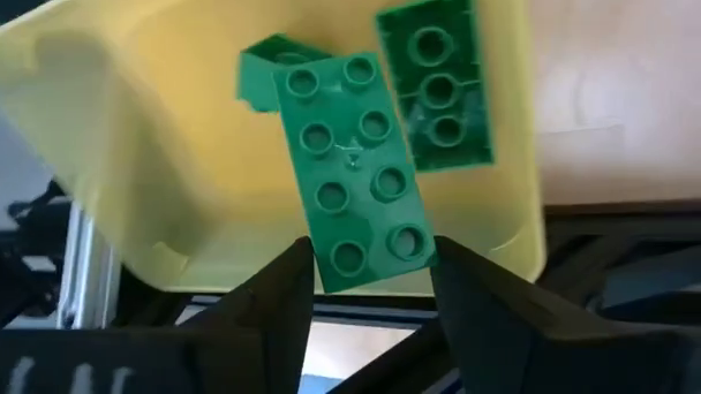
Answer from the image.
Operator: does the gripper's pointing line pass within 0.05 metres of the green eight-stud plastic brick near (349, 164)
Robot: Yep
